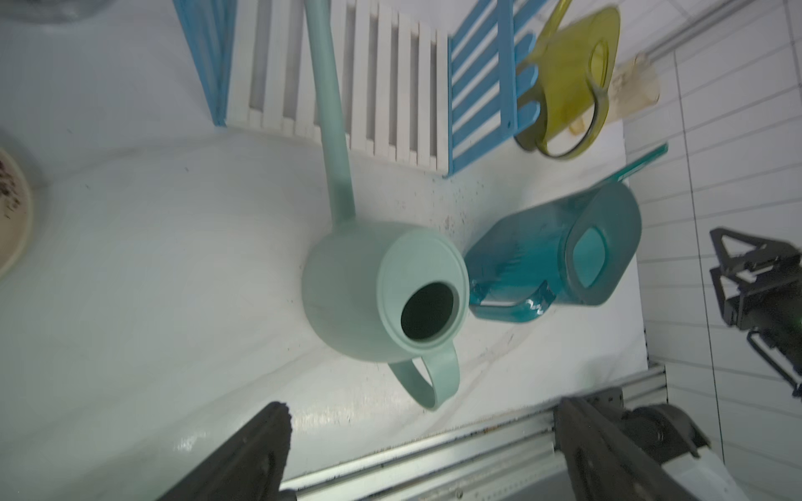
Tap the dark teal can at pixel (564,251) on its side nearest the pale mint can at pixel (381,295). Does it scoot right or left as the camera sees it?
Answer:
Right
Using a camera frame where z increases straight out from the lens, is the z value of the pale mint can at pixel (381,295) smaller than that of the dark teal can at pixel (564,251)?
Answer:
Yes
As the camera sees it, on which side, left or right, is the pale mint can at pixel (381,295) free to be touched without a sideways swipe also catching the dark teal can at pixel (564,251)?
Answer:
Left
